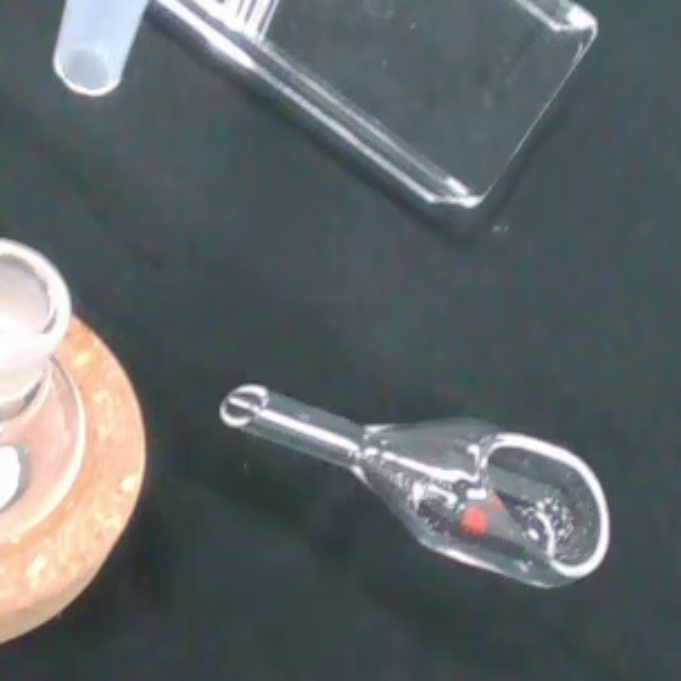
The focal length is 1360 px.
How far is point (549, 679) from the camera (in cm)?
35.7
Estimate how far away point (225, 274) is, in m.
0.372
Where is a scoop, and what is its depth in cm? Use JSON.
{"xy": [451, 482], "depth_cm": 35.8}
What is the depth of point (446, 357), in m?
0.387
